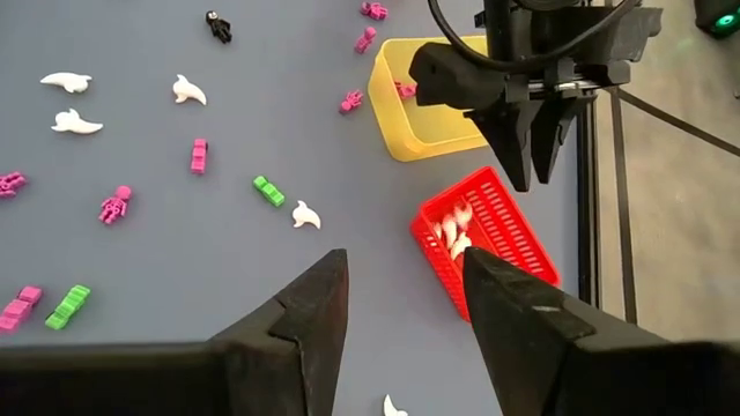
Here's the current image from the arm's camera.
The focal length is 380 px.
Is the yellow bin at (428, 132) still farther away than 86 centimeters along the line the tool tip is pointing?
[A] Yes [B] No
B
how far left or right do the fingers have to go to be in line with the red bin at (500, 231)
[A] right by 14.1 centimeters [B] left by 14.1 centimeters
A
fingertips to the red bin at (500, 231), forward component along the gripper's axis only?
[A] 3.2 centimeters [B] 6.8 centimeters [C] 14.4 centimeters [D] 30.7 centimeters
D
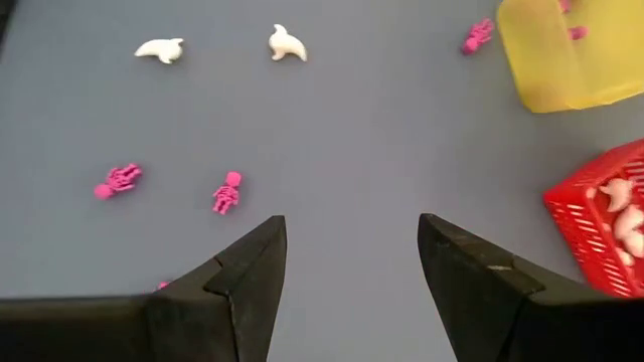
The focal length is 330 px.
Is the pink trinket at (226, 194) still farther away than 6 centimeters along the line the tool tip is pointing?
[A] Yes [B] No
A
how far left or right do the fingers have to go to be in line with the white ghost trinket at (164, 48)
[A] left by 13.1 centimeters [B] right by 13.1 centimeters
A
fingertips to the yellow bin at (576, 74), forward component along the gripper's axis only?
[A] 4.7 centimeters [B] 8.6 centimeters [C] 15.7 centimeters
C
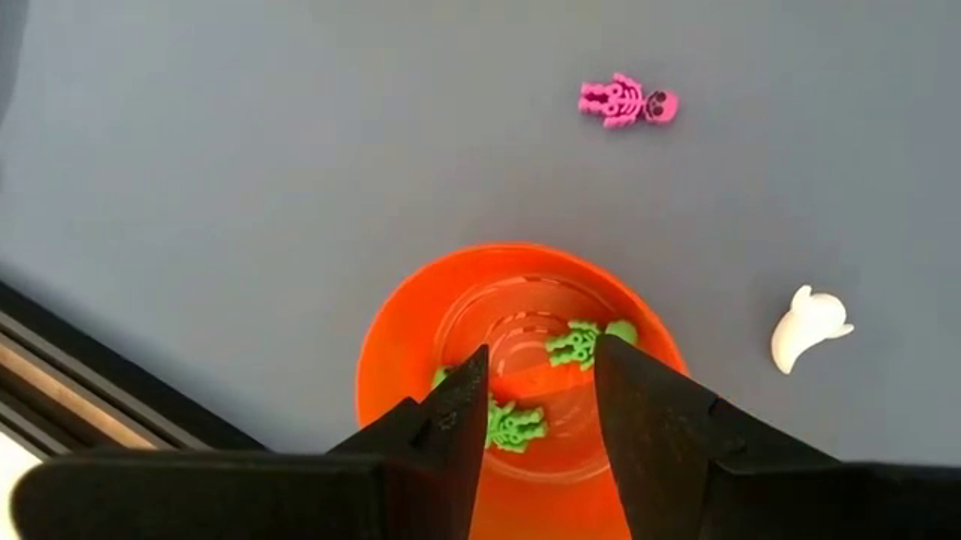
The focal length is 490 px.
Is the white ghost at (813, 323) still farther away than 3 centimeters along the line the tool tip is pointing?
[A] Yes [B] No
A
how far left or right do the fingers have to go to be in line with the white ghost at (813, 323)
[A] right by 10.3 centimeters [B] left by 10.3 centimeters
A
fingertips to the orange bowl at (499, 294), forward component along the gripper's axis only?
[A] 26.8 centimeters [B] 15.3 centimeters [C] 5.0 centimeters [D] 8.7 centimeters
D
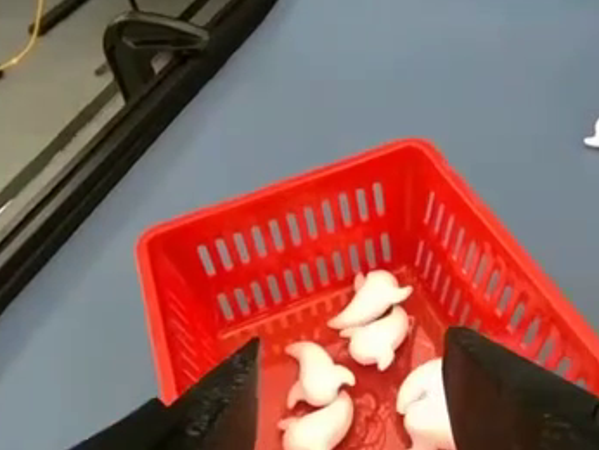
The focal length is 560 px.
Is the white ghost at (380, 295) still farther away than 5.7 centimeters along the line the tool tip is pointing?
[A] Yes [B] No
A
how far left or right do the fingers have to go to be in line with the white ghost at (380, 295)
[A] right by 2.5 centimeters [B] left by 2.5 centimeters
A
